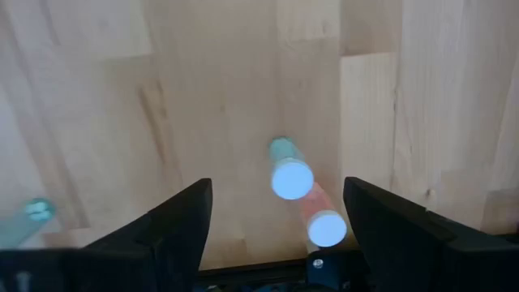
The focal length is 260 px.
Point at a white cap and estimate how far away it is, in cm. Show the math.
Location: (327, 229)
Opposite edges: (307, 228), (346, 228)
Size in the image = 346 - 307 = 39 px
True size: about 2.6 cm
Distance = focal length * true size / size in the image = 260 * 2.6 / 39 = 17.3 cm
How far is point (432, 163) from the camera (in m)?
0.23
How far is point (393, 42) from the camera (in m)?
0.20
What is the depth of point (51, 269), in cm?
3.5
